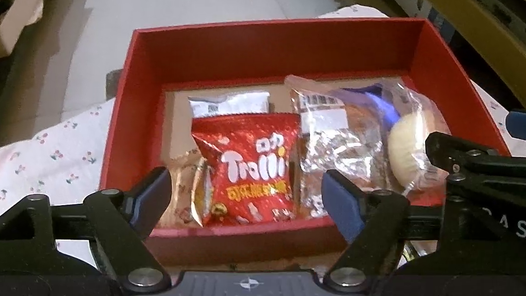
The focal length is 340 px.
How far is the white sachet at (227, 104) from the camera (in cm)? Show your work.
True span ≈ 6.8 cm
Edges: (190, 107), (268, 101)
Span in the image = sqrt((268 - 190)^2 + (107 - 101)^2) = 78 px
Distance from the camera = focal length * true span / span in the image = 340 * 6.8 / 78 = 29.6 cm
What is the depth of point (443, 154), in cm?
14.9
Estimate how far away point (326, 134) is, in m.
0.254
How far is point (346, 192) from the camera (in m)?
0.113
